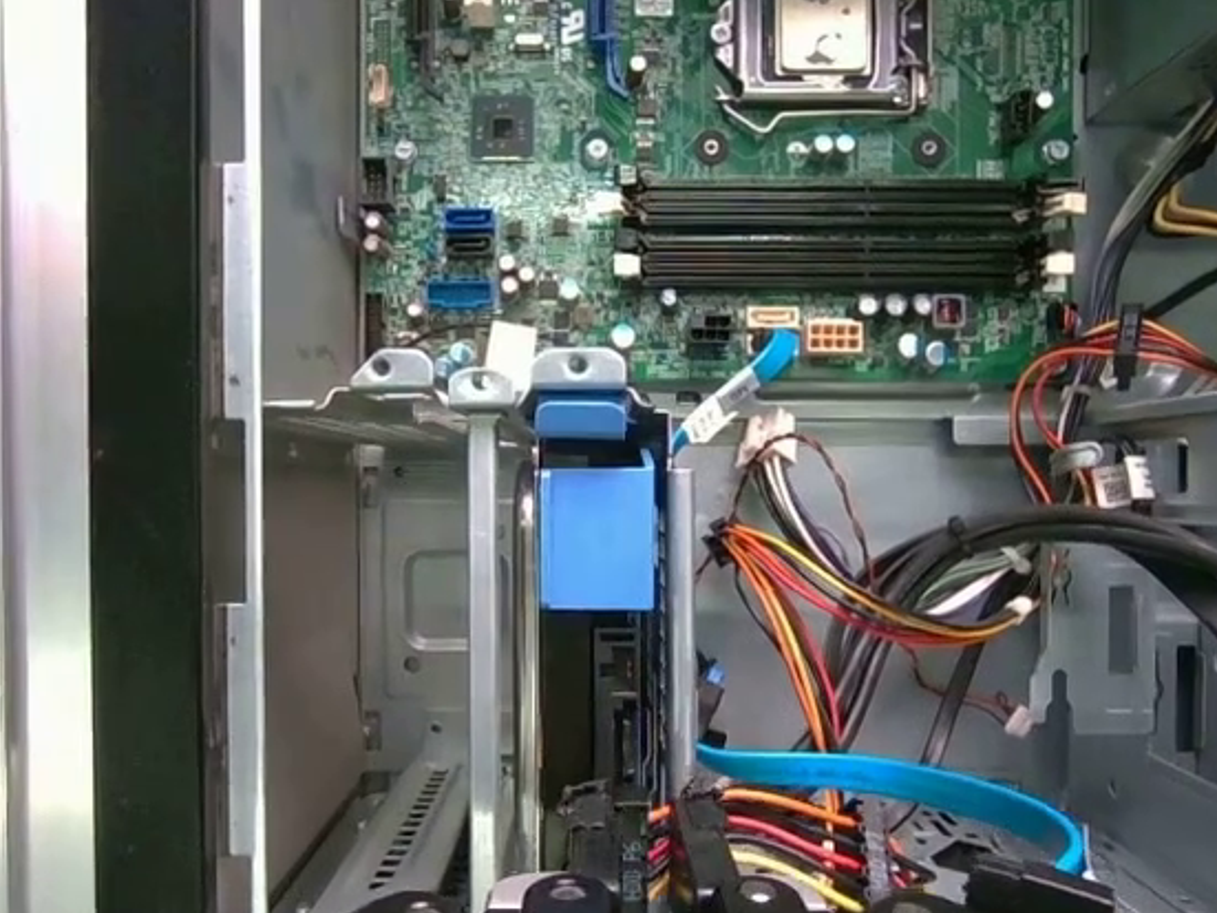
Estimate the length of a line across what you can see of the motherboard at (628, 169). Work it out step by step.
Physical size ~ 24.6 cm
Edges: (363, 169), (1072, 169)
Apparent size = 1072 - 363 = 709 px
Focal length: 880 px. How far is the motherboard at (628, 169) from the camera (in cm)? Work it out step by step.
Depth = focal length * physical size / apparent size = 880 * 24.6 / 709 = 30.5 cm
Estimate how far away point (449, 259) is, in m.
0.301
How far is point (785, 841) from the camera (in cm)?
16.4
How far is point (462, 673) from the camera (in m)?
0.318
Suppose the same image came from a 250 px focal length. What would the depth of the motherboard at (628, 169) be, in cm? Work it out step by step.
Depth = focal length * physical size / apparent size = 250 * 24.6 / 709 = 8.7 cm
